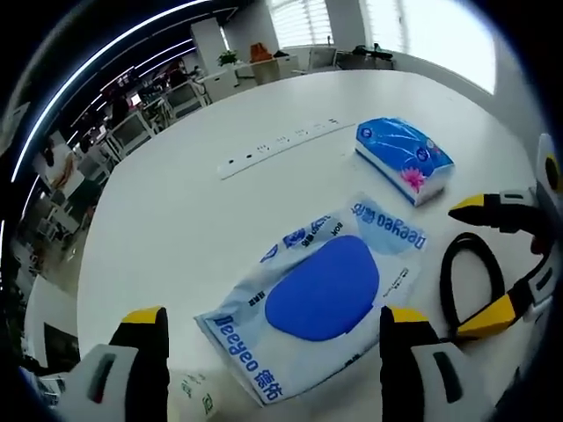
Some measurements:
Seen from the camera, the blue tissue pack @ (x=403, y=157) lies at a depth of 7.5 inches.
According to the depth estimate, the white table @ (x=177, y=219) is 10.2 inches from the camera.
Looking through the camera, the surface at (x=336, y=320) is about 5.2 inches away.
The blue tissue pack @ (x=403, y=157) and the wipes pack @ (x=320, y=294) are 7.6 inches apart.
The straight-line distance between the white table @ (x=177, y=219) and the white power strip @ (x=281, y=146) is 8.6 inches.
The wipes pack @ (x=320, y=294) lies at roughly 5.7 inches from the camera.
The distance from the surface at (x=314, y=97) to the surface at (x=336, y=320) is 22.6 inches.
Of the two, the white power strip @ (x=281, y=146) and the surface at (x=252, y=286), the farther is the white power strip @ (x=281, y=146).
